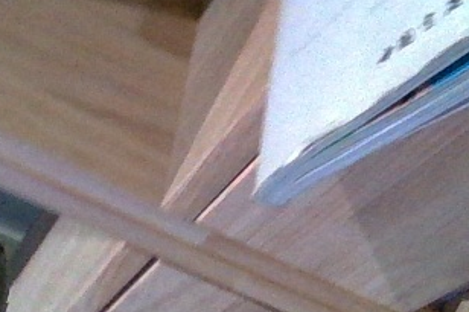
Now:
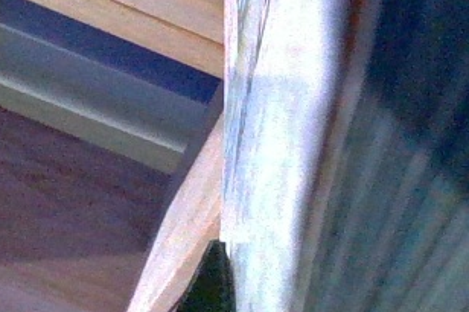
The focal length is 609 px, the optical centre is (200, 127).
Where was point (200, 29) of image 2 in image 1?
[54, 173]
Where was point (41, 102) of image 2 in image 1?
out of view
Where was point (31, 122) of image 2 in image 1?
out of view
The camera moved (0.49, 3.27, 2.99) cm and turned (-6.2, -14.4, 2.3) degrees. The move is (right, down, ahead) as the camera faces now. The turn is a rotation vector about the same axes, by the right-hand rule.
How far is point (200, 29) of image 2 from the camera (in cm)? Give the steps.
In image 1: (54, 173)
Lens distortion: small
Without the rotation = (54, 173) rotated by (6.2, 14.4, -2.3) degrees = (211, 109)
Disparity in y = 109 - 29 = 80 px
Pixels from centre = 109 - 127 = -18 px
Depth = (focal length × move down - pixels from centre × move ahead) / disparity = (609 × 3.27 - (-18) × 2.99) / 80 = (1991.43 - (-53.82)) / 80 = 2045.25 / 80 = 25.6 cm
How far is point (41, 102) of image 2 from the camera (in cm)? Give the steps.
In image 1: out of view, so can't triangulate
Depth ≈ 88.7 cm
